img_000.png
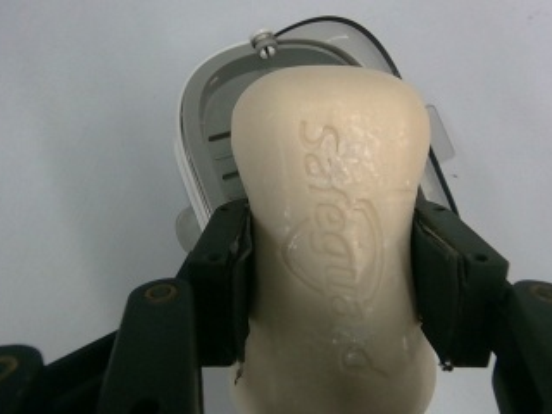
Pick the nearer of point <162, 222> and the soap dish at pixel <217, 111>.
soap dish at pixel <217, 111>
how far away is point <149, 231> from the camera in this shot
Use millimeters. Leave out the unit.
183
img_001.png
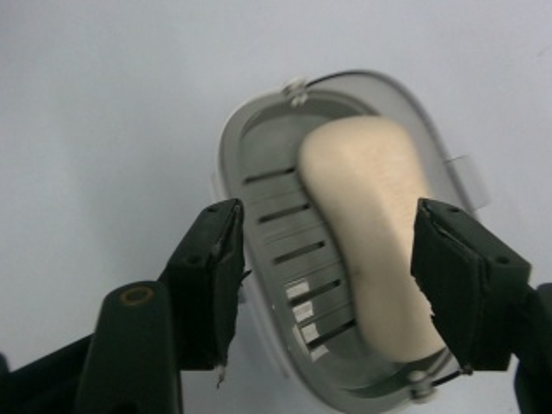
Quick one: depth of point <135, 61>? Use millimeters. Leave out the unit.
210
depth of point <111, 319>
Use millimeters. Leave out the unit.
63
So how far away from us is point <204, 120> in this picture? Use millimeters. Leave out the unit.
201
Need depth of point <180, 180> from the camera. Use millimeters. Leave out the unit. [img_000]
186
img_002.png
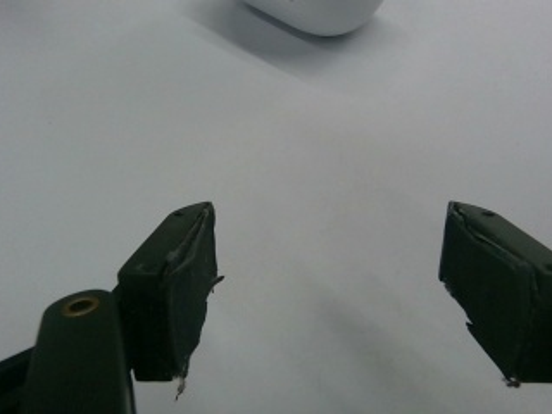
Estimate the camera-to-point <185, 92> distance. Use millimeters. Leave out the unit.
230
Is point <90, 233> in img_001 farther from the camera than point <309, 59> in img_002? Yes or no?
No
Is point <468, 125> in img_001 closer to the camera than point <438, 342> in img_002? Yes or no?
No
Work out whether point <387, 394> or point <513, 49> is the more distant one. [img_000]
point <513, 49>
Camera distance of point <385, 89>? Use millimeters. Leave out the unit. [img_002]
222
